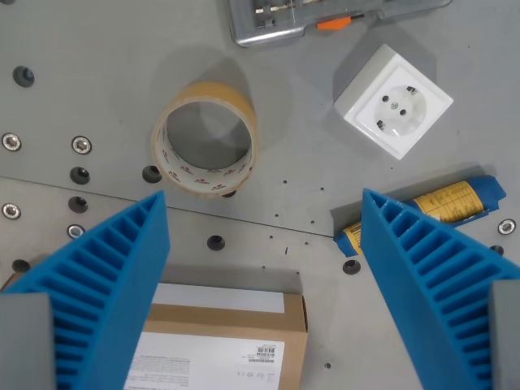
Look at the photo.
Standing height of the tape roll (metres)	0.051
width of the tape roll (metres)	0.082
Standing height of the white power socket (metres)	0.051
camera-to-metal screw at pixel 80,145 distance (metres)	0.445
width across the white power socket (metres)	0.074
